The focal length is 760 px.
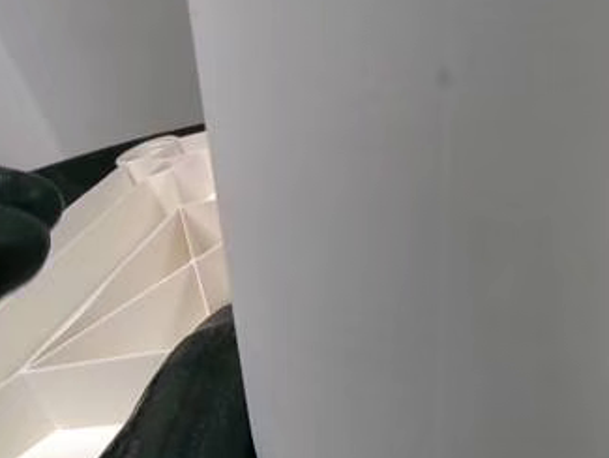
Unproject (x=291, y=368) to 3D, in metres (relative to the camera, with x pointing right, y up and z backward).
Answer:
(-0.001, -0.010, -0.056)

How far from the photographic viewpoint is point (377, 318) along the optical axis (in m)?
0.052

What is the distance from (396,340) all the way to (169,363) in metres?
0.030

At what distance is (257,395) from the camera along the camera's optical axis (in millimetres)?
61

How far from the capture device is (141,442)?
6.3 cm

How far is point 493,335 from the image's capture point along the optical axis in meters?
0.051

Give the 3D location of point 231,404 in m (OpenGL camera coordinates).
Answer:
(-0.006, -0.015, -0.066)

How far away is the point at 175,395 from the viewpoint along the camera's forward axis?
0.067 metres

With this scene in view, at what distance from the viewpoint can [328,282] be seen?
0.175 ft

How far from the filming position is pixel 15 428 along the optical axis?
0.334 m

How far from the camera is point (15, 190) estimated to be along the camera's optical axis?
0.181 metres

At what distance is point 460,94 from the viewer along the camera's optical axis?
51mm

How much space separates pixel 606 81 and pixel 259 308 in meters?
0.030

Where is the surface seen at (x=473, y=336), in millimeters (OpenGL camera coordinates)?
(12, -7, -51)

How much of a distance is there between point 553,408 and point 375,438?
13mm
